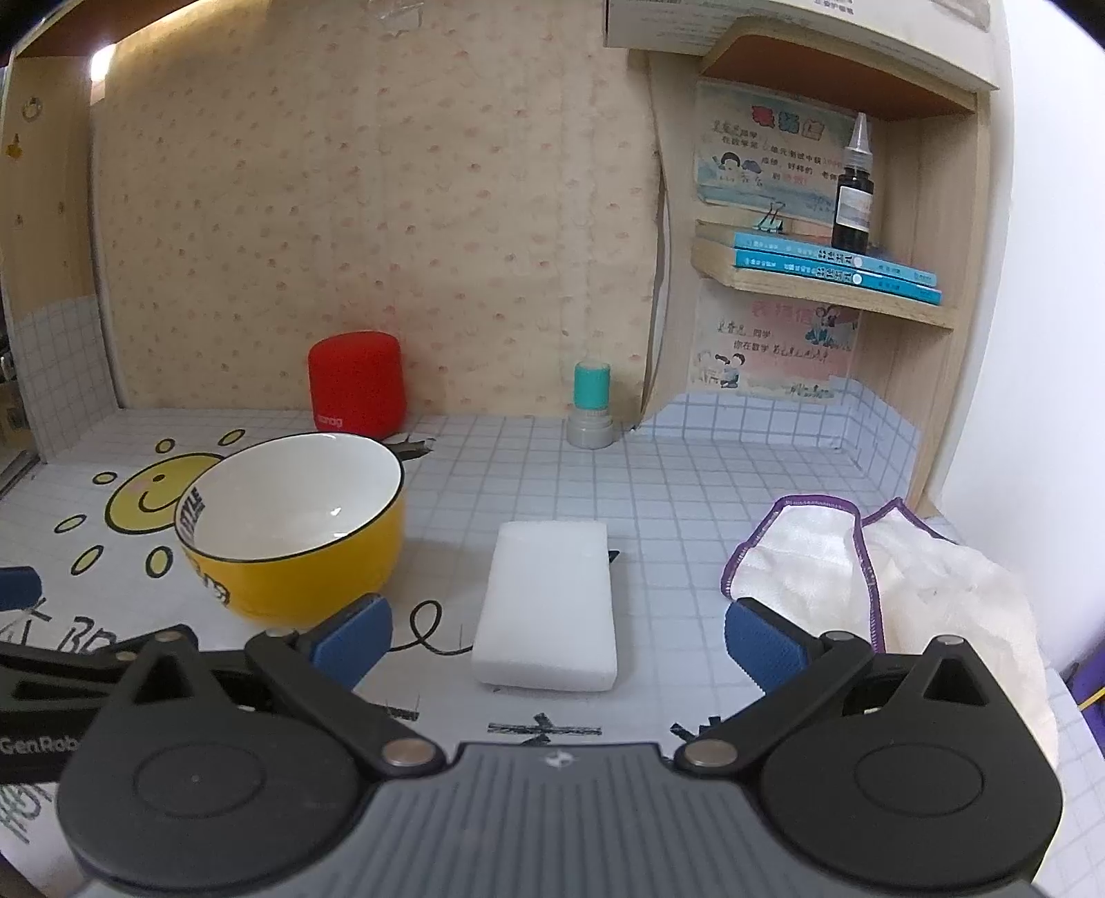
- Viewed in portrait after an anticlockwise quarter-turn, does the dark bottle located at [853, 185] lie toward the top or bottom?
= top
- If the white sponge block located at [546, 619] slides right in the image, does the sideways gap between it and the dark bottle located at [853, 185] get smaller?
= yes
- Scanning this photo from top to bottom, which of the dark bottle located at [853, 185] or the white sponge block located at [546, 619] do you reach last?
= the white sponge block
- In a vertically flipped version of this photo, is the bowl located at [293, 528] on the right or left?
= left
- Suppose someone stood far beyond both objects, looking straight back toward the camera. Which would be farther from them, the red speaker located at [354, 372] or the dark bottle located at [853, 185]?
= the dark bottle
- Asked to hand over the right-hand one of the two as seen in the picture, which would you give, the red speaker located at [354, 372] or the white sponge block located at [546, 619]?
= the white sponge block
